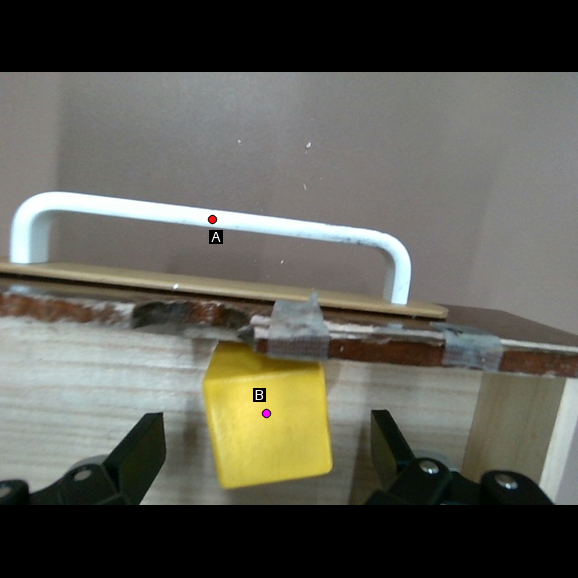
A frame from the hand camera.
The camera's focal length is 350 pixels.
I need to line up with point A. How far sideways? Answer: For point A: 21mm to the left.
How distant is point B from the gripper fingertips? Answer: About 29mm straight-line.
